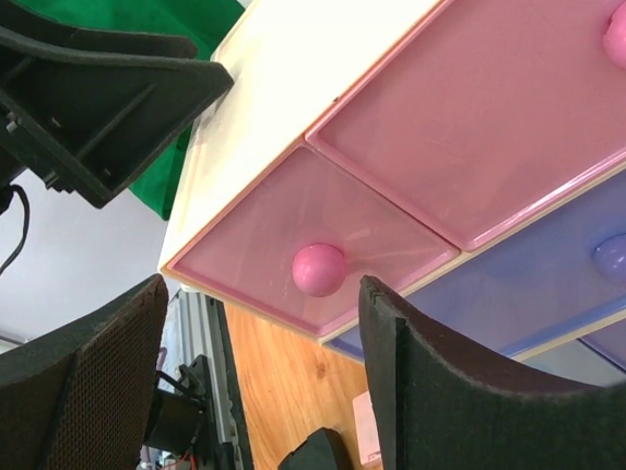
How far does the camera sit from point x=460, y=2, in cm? 10.8
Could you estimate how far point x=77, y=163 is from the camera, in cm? 18.9
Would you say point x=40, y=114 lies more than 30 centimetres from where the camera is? Nope.
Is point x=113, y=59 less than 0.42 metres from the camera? Yep.
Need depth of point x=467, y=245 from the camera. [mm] 165
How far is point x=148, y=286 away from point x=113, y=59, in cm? 11.2
